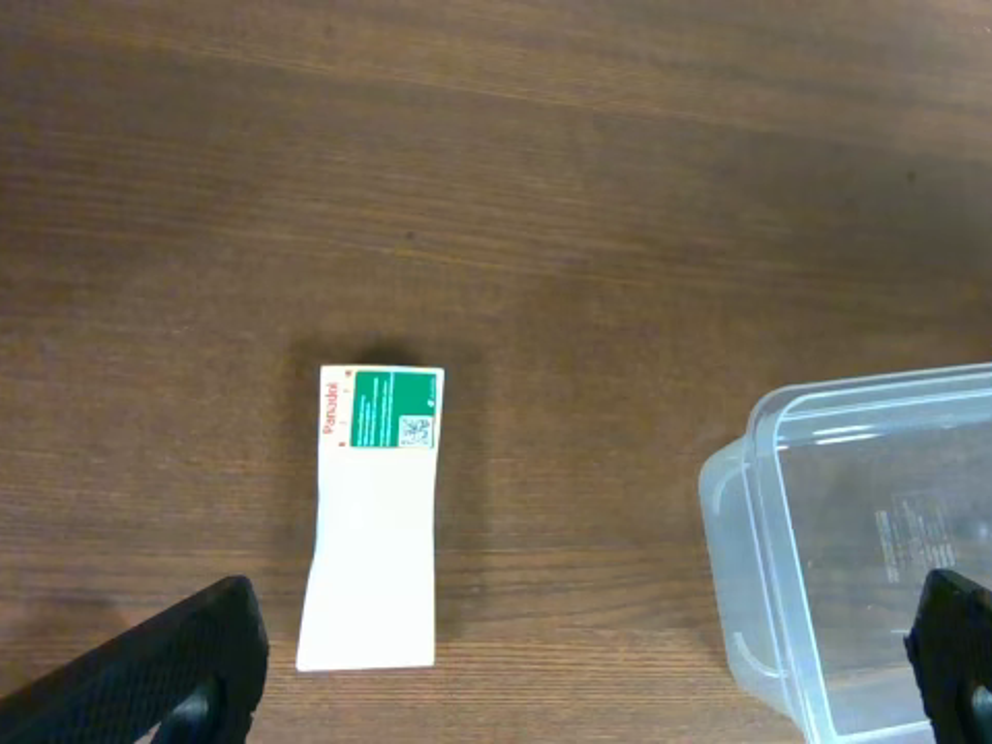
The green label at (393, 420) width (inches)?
1.3
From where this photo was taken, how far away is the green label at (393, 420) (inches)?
11.0
